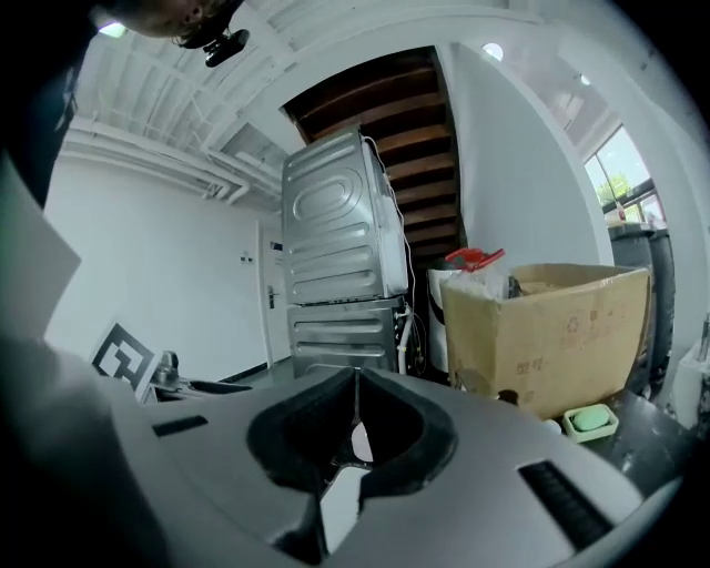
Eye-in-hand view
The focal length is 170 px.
Operator: 1 m — is the spot at pixel (259, 234) closer than that to the camera?
Robot: no
Operator: Which is the more distant of the spot at pixel (411, 217) and the spot at pixel (311, 179)? Reply in plain English.
Robot: The spot at pixel (411, 217) lies farther out.
Operator: What's the distance to the spot at pixel (236, 162) from the camera position? Reply in plain English.
Robot: Estimated at 1.26 m.
Operator: Out of the spot at pixel (345, 342) and the spot at pixel (243, 193), which one is the farther away? Reply in plain English.
Robot: That's the spot at pixel (243, 193).
Operator: Check whether the distance from the camera to the spot at pixel (343, 185) is below 0.3 m.
Robot: no
Operator: What's the 3D distance the spot at pixel (236, 162) to the spot at pixel (411, 217)? Reply in plain English.
Robot: Roughly 1.97 m.
